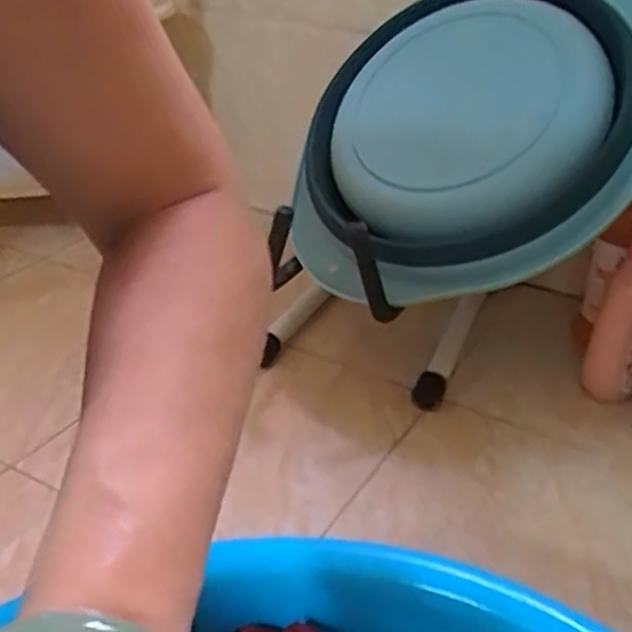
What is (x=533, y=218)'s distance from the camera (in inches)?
27.91

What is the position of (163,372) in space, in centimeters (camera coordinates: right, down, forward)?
(-5.4, 2.0, 27.6)

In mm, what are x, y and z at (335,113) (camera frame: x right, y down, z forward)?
(21, -212, 812)

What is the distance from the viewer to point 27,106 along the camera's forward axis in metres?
0.28

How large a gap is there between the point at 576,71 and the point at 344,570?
51.2cm

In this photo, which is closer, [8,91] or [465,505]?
[8,91]

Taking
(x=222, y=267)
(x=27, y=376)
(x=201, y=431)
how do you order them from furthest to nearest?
(x=27, y=376), (x=222, y=267), (x=201, y=431)

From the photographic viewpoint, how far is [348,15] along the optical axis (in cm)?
95.9

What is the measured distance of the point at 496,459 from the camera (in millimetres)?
726

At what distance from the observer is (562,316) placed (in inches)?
36.24

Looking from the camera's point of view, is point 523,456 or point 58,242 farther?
point 58,242

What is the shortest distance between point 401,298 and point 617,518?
0.28 m

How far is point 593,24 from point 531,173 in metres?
0.15

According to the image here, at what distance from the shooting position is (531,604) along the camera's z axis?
1.282 feet

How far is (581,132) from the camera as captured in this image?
70.0 centimetres

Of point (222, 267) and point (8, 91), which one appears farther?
point (222, 267)

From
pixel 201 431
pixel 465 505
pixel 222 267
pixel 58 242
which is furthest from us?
pixel 58 242

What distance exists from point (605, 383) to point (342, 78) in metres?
0.42

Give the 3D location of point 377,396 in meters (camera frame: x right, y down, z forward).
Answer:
(0.067, 0.087, 0.824)

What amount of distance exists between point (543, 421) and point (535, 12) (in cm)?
39.9

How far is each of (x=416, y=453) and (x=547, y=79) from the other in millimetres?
379

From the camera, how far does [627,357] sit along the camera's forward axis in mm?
756

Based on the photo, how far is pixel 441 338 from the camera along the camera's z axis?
856 mm
